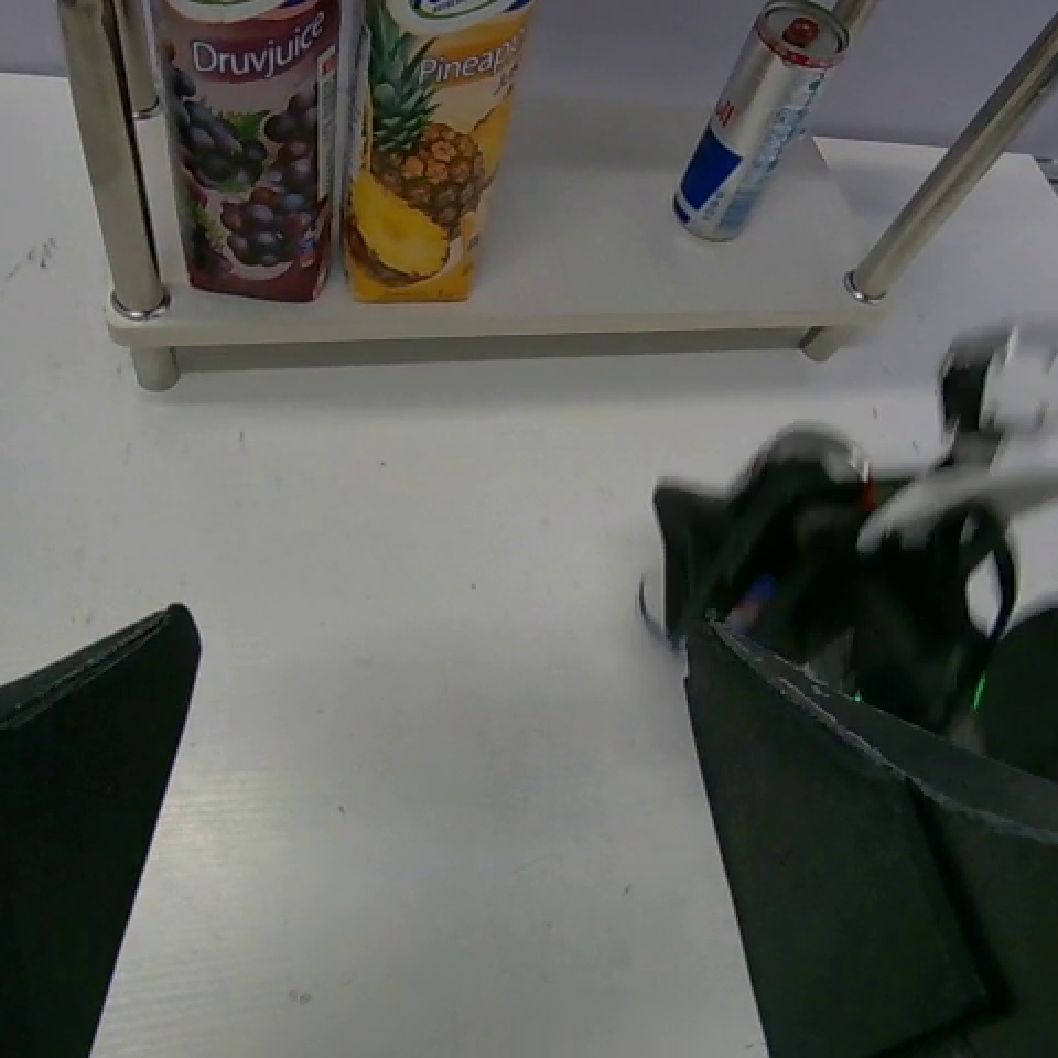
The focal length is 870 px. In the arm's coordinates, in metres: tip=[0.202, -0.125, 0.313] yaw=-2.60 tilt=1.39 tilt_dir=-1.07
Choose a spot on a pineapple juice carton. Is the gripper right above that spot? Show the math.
Pineapple juice carton: pixel (439, 60)
Where the gripper would land: (326, 869)
Offset right in the image ≈ 0.004 m
Offset up in the image ≈ 0.286 m
Image right, in the arm's axes = (cos(yaw), sin(yaw)) = (cos(-2.60), sin(-2.60)) = (-0.857, -0.516)
Image up, in the arm's axes = (-sin(yaw), cos(yaw)) = (0.516, -0.857)
Move = offset right × image right + offset up × image up = 0.004 × (-0.857, -0.516) + 0.286 × (0.516, -0.857) = (0.144, -0.247) m
Target = tip + move = (0.202, -0.125) + (0.144, -0.247) = (0.346, -0.372) m
Distance to move = √(0.144² + (-0.247)²) = 0.286 m
Lined up (within 0.02 m)? 0.286 ≥ 0.02, so no
